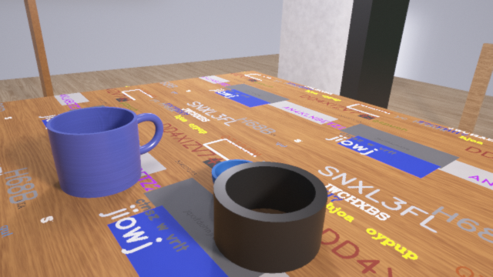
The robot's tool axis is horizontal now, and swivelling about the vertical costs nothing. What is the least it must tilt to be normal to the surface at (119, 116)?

Approximately 0°.

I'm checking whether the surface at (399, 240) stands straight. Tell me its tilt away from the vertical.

Approximately 90°.

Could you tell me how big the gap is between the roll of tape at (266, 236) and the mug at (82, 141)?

Approximately 112 mm.

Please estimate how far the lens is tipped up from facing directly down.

Approximately 67°.

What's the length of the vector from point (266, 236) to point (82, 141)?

Approximately 198 mm.

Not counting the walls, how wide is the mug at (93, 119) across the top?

Approximately 81 mm.

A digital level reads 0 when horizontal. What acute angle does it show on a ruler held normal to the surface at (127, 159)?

Approximately 1°.

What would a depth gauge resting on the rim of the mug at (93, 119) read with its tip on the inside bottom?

Approximately 67 mm.

